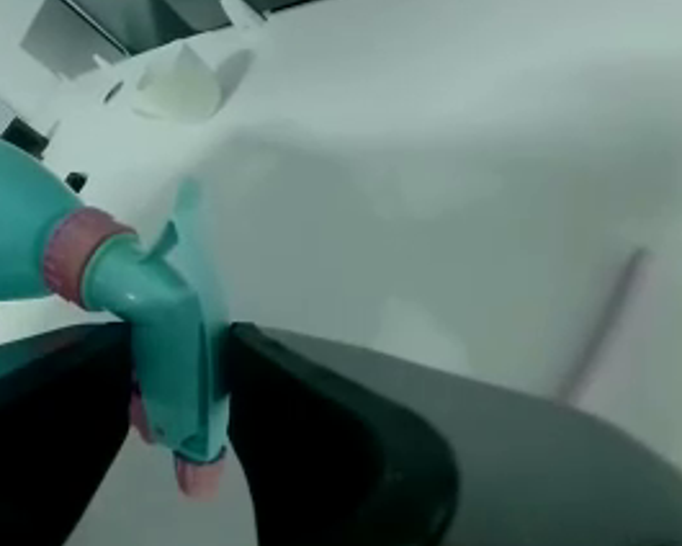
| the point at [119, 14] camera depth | 128.9 centimetres |
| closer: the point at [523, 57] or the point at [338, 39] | the point at [523, 57] |
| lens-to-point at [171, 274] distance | 9.7 centimetres |
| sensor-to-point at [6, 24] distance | 100.4 centimetres |
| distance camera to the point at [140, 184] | 41.5 centimetres |
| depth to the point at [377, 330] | 22.0 centimetres |
